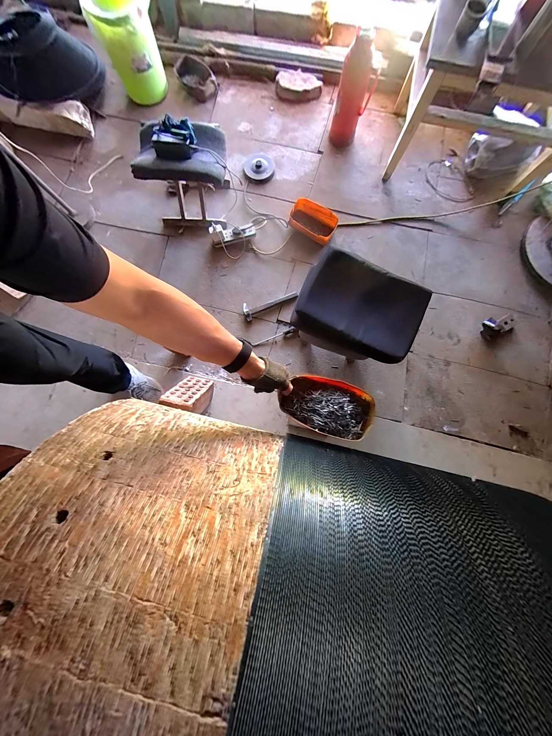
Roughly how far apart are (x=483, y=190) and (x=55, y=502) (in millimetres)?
1788

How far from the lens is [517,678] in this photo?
27.3 cm

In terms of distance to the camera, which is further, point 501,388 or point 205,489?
point 501,388

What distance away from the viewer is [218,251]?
3.576 ft

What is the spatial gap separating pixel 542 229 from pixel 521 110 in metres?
0.49

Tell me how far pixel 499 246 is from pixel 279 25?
1.61 m

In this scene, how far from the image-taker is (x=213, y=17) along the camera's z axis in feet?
4.03

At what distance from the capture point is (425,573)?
1.080ft

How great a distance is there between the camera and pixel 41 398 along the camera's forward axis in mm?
1056

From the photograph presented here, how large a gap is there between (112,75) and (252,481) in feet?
6.75

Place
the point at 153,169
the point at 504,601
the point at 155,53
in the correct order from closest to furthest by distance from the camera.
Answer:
1. the point at 504,601
2. the point at 153,169
3. the point at 155,53

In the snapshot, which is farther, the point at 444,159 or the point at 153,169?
the point at 444,159

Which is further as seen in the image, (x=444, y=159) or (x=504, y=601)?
(x=444, y=159)

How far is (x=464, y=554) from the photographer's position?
35.6 centimetres

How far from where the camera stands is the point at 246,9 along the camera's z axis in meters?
1.21

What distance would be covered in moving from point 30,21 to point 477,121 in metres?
1.96

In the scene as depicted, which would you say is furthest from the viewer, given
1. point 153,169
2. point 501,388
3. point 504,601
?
point 501,388

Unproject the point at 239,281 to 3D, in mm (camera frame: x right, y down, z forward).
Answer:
(-166, -391, 1093)

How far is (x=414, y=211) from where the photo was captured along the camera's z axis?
1.16 metres

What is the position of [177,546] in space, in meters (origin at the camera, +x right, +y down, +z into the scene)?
(-0.131, 0.237, 0.322)

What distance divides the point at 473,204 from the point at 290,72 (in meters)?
1.09

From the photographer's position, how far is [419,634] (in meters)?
0.29

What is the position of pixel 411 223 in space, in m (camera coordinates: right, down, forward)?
(0.629, -0.672, 1.125)
